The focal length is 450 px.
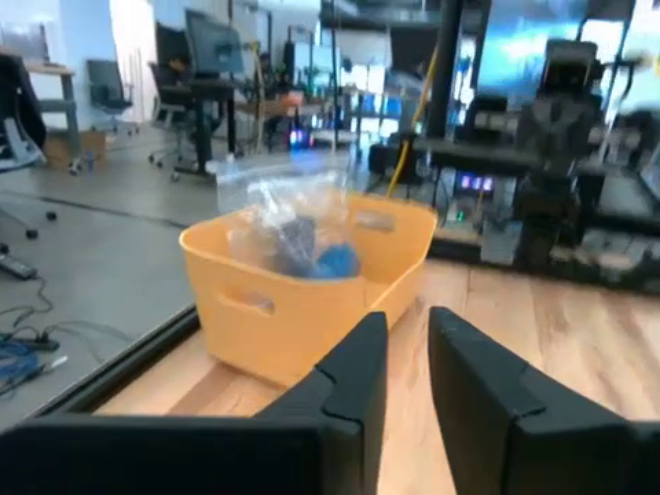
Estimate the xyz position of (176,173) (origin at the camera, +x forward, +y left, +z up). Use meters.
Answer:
(4.717, 1.552, 0.752)

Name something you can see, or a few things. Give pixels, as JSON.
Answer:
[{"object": "clear plastic bag", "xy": [277, 206]}]

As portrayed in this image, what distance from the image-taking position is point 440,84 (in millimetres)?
1048

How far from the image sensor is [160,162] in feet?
16.726

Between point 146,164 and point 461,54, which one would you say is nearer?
point 461,54

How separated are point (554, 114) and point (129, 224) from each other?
356.0cm

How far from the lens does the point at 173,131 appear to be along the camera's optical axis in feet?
17.356

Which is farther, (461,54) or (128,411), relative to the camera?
(461,54)

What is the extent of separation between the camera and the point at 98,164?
16.460ft

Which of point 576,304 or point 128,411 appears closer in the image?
point 128,411

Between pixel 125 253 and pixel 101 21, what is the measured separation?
3122mm

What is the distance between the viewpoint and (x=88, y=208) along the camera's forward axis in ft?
12.722

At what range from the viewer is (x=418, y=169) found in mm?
1145

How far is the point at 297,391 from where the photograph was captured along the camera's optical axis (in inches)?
2.58

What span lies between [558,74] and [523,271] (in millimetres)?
295

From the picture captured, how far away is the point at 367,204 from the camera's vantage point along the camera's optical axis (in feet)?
1.950

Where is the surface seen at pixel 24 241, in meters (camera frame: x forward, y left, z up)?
(3.194, 2.060, 0.041)

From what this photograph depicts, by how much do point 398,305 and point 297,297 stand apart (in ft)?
0.523
